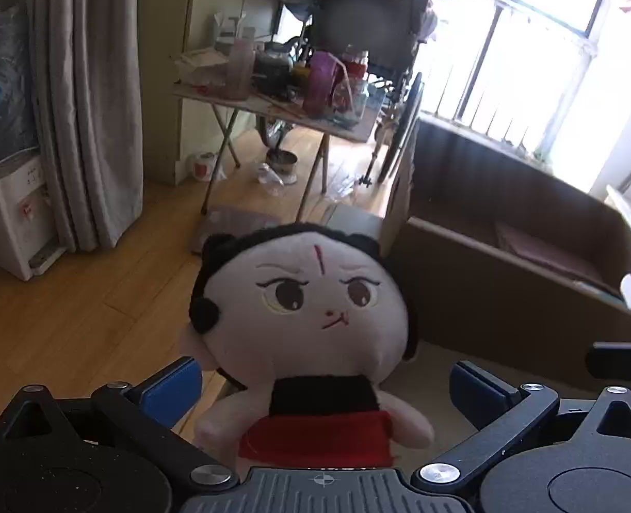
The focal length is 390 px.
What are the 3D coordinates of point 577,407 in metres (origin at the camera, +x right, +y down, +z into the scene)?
(0.069, 0.039, 0.080)

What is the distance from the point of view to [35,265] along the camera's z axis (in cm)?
86.0

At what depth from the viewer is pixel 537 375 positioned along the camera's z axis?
32.2 centimetres

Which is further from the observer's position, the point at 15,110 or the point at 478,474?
the point at 15,110

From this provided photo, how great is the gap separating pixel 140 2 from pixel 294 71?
51.0 centimetres

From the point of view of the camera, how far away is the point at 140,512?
47mm

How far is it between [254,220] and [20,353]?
777 millimetres

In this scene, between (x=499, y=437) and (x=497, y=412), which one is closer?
(x=499, y=437)

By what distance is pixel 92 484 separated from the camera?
2.01 inches

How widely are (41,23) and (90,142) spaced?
33.3cm

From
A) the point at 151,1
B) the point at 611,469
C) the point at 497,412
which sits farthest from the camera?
the point at 151,1

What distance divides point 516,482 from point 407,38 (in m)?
1.329

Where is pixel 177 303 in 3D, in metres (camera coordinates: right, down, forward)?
(-0.355, 0.118, 0.954)

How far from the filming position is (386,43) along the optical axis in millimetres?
1154

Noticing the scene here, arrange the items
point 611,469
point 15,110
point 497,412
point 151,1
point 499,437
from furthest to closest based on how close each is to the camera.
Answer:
point 151,1 > point 15,110 > point 497,412 > point 499,437 > point 611,469

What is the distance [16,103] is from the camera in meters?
0.584

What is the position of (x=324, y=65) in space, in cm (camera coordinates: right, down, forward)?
(1.6, -40.3, 75.0)

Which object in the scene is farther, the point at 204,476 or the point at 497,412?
the point at 497,412

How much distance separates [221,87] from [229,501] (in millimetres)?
867

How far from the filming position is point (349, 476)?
2.40 inches

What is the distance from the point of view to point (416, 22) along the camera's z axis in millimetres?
1054

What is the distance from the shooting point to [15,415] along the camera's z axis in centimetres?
6.9
